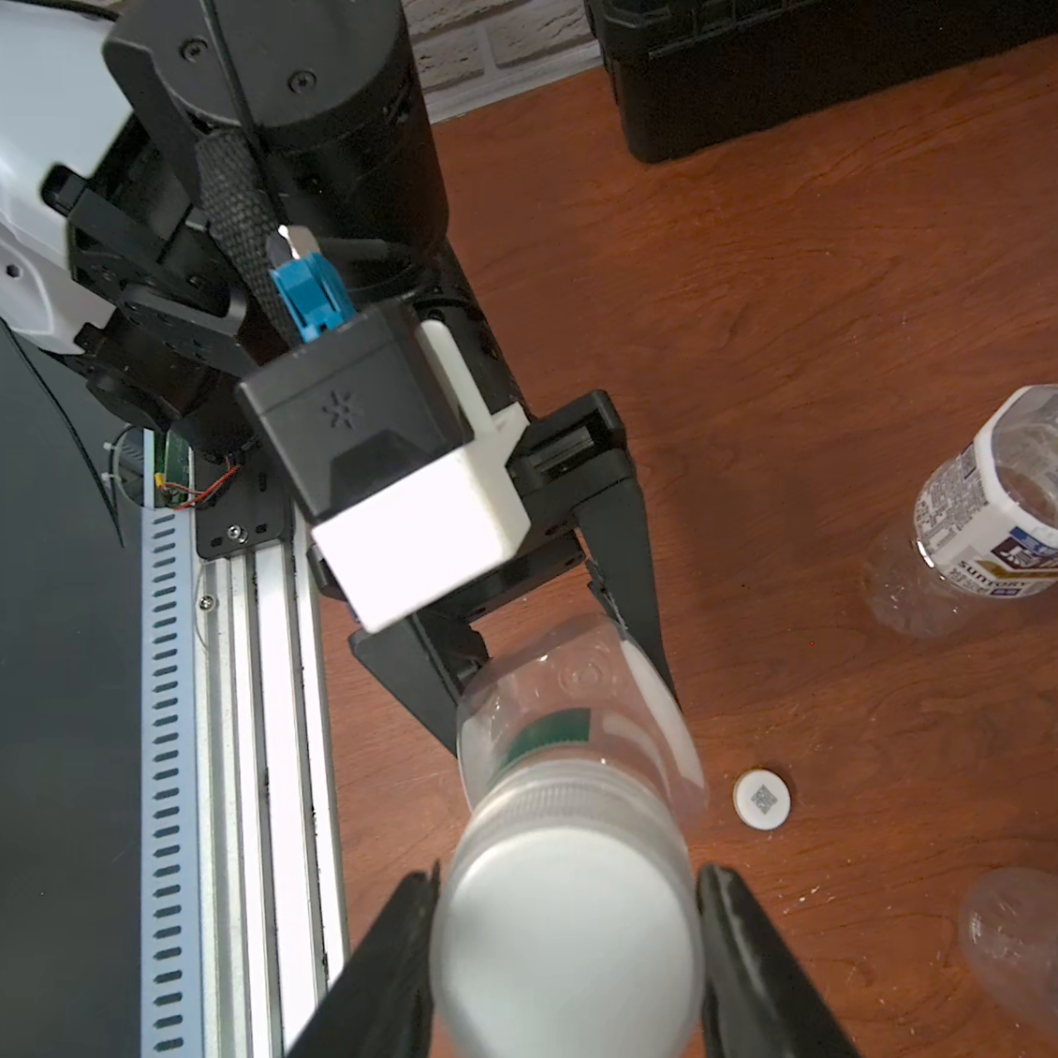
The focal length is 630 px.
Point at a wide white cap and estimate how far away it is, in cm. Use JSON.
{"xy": [564, 942], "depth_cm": 8.1}
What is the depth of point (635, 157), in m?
0.502
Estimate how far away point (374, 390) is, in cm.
10.3
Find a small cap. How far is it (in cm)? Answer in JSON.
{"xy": [764, 798], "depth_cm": 35.4}
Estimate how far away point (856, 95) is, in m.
0.484
